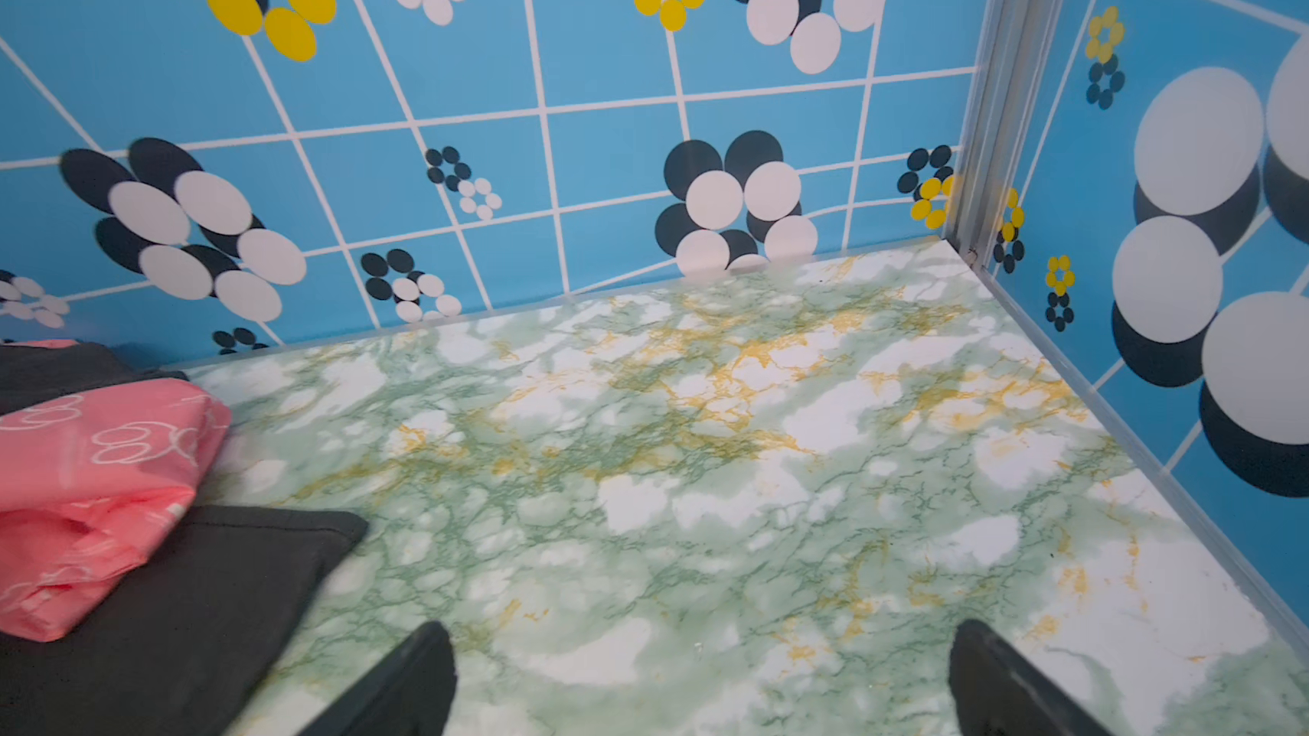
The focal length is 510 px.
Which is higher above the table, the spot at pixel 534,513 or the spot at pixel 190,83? spot at pixel 190,83
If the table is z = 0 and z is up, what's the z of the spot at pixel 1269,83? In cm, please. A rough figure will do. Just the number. 17
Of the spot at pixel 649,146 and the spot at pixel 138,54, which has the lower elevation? spot at pixel 649,146
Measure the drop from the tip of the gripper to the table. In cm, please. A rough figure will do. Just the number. 18
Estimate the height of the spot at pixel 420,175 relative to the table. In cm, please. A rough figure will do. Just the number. 12
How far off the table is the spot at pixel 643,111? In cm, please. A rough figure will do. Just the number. 14
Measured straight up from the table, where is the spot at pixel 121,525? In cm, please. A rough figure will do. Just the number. 4
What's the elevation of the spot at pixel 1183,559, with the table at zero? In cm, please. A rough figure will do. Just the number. 0
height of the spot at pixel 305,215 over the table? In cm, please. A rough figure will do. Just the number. 10
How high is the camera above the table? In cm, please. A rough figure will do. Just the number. 28
